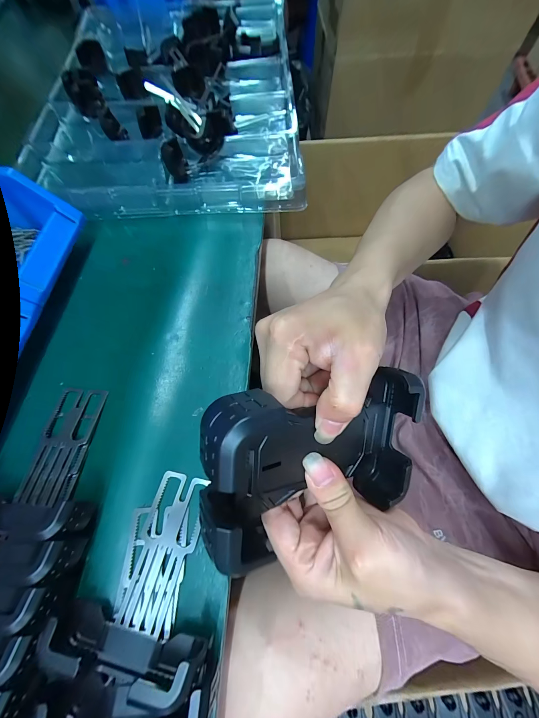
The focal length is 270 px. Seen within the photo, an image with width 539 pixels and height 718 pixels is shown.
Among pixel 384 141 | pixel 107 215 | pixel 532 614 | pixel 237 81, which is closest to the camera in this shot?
pixel 532 614

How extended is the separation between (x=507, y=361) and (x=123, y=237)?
45.2cm

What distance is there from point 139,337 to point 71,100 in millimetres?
438

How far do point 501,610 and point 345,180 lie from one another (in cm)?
90.7

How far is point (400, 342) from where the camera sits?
1.277 feet

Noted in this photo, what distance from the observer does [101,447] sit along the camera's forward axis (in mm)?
238

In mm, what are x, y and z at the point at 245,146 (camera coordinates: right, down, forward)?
(-32, -292, 368)

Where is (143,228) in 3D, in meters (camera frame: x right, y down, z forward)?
(-0.158, -0.164, 0.342)

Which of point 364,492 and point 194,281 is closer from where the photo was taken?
point 364,492

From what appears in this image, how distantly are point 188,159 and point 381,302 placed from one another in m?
0.360

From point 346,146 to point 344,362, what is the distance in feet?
2.495

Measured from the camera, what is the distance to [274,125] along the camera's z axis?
1.359 ft

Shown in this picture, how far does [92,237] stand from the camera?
33.3cm

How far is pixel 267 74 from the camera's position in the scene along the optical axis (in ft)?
1.455

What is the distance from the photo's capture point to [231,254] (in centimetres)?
32.1

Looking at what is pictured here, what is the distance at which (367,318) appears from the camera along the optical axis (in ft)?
0.532

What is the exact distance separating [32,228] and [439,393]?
0.513 meters

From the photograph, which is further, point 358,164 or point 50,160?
point 358,164

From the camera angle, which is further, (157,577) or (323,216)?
(323,216)

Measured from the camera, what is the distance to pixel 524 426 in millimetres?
249

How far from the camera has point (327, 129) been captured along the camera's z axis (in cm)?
98.9

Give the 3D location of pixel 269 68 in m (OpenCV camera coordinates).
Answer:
(0.000, -0.477, 0.438)

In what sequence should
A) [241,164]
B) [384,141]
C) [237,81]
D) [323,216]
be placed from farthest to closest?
[323,216] → [384,141] → [237,81] → [241,164]
